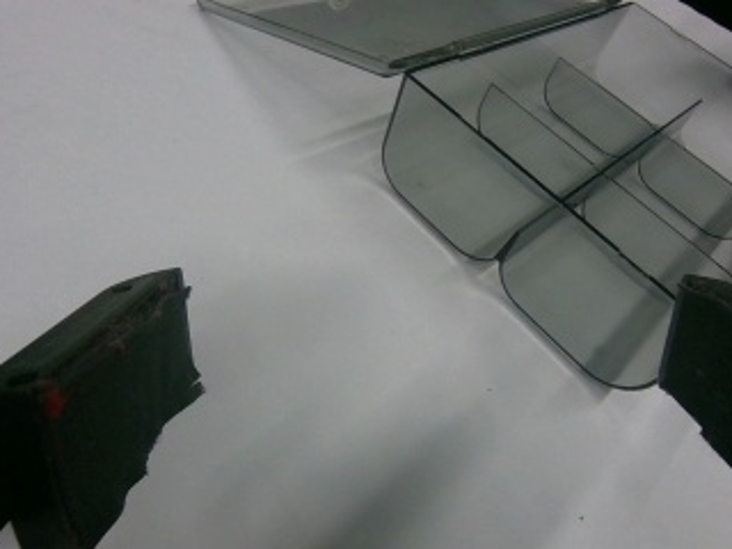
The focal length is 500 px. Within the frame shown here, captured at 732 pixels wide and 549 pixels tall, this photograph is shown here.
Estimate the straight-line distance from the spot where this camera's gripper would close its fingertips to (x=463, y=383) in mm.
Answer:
48

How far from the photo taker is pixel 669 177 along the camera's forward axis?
0.246 metres

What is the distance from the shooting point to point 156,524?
11.1 centimetres

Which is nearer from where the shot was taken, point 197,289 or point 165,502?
point 165,502

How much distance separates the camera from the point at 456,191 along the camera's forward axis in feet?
0.551

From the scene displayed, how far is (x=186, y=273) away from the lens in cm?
14.9

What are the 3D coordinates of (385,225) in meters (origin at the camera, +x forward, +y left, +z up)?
(0.181, -0.007, 0.018)

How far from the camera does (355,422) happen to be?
13.5 centimetres

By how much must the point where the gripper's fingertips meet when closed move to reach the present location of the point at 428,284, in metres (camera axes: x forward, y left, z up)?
(0.056, -0.009, 0.004)

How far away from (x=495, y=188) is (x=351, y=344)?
0.066 metres

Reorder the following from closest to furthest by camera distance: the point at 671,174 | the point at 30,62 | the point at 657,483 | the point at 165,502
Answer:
the point at 165,502
the point at 657,483
the point at 30,62
the point at 671,174

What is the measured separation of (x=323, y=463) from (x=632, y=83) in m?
0.267

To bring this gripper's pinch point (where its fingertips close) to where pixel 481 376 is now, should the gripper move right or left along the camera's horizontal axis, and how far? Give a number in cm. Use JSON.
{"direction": "right", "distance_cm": 2.3}

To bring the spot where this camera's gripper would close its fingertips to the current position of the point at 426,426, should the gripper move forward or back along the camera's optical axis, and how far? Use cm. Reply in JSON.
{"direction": "forward", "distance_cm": 2.6}

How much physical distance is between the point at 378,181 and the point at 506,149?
0.070 metres

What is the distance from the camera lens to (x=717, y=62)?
0.790 ft

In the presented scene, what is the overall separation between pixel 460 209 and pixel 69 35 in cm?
17.1

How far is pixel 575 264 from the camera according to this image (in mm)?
146

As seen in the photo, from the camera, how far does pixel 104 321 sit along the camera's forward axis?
6.9 centimetres

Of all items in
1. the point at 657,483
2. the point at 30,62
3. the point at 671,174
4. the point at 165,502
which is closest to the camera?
the point at 165,502

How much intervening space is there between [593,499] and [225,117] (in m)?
0.181

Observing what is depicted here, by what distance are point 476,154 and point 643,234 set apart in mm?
108

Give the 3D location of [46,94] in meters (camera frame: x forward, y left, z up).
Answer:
(0.178, 0.113, 0.064)

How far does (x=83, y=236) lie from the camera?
149 mm

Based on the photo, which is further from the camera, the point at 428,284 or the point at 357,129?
the point at 357,129

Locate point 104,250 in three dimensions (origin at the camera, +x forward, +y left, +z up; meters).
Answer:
(0.148, 0.077, 0.007)
